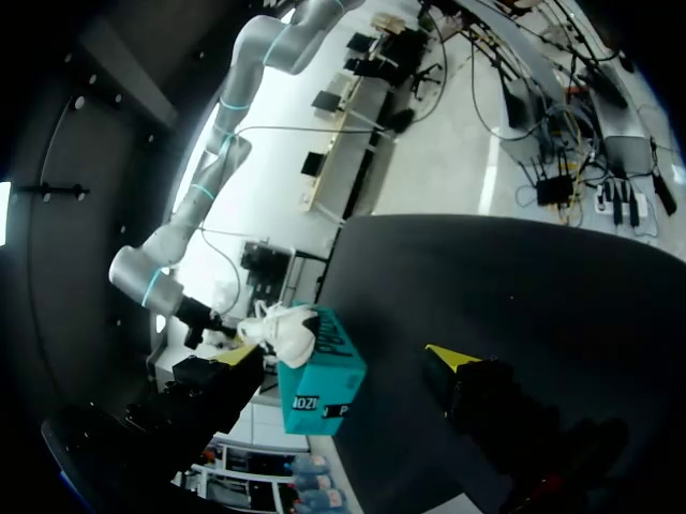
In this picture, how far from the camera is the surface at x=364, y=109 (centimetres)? Maybe 313.9 cm.
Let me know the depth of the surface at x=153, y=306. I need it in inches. Somewhere near 14.0 in.
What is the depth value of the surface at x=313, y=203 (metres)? That's 2.729 m.
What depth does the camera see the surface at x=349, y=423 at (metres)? Depth: 0.505 m.
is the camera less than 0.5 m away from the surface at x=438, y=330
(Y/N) Y
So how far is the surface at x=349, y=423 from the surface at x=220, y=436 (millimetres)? Roughly 2756 mm.
